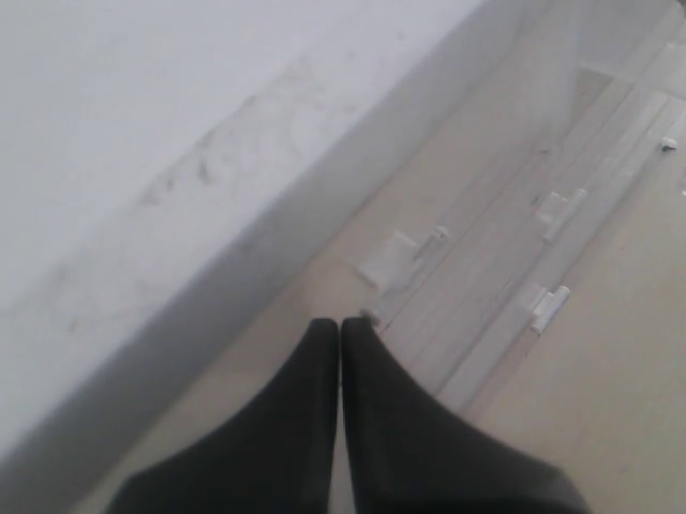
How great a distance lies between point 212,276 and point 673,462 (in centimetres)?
27.3

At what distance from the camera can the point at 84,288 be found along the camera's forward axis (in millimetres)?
71

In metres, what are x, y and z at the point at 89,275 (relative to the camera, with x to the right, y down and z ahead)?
(-0.034, 0.006, 0.072)

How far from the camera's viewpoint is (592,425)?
0.27 metres

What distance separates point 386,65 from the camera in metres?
0.09

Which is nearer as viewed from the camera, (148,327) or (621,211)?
(148,327)

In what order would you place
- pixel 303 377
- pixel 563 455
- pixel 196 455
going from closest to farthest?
1. pixel 196 455
2. pixel 303 377
3. pixel 563 455

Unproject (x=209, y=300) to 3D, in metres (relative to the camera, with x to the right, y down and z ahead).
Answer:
(-0.019, 0.010, 0.076)

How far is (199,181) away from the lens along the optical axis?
0.257ft

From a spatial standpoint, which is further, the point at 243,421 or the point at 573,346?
the point at 573,346

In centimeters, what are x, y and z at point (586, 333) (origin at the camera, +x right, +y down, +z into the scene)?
(13.8, 5.6, 29.9)

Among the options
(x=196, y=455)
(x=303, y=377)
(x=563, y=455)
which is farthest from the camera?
(x=563, y=455)

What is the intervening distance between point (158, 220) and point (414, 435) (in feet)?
0.15

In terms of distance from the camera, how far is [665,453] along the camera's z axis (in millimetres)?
257

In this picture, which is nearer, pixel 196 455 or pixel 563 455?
pixel 196 455

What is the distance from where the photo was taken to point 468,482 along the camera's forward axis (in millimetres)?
51

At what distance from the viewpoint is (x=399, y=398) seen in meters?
0.08

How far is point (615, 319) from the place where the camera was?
30.0 cm

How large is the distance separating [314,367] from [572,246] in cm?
25.5

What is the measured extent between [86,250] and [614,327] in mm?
296

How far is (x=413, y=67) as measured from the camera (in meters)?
0.09

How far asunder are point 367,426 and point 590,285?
0.932 ft
